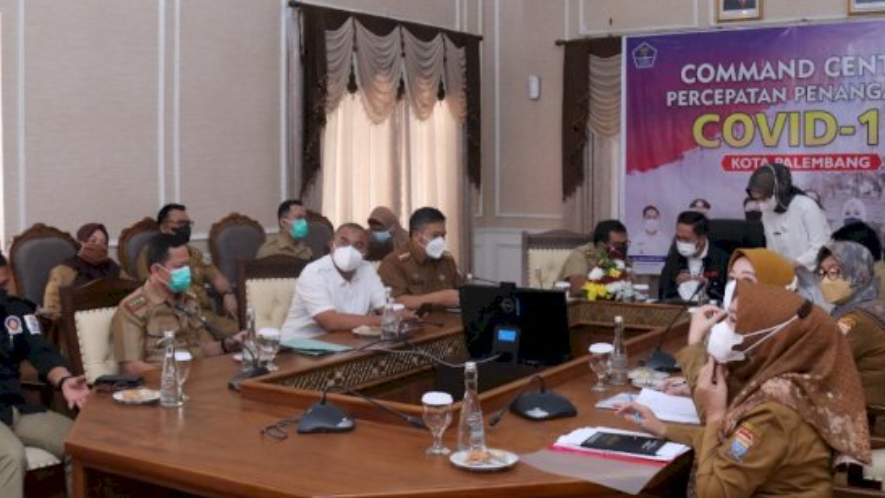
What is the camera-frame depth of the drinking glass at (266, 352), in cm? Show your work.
Edges: (268, 327), (268, 371)
True size parallel to the image plane ≈ 14.1 cm
Apparent size = 371 - 327 = 44 px
Focal length ≈ 1050 px
Distance = focal length · true size / apparent size = 1050 · 14.1 / 44 = 336.5 cm
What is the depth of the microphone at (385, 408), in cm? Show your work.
Edges: (342, 392), (424, 422)
True size parallel to the image plane ≈ 23.0 cm
Apparent size = √((424 - 342)² + (422 - 392)²) = 87 px
Distance = focal length · true size / apparent size = 1050 · 23.0 / 87 = 277.6 cm
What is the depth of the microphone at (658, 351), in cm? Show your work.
Edges: (673, 303), (659, 372)
True size parallel to the image plane ≈ 23.0 cm
Apparent size = √((673 - 659)² + (372 - 303)²) = 70 px
Distance = focal length · true size / apparent size = 1050 · 23.0 / 70 = 345.0 cm
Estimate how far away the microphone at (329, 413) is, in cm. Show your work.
Edges: (297, 423), (354, 423)
True size parallel to the image plane ≈ 14.7 cm
Apparent size = 354 - 297 = 57 px
Distance = focal length · true size / apparent size = 1050 · 14.7 / 57 = 270.8 cm
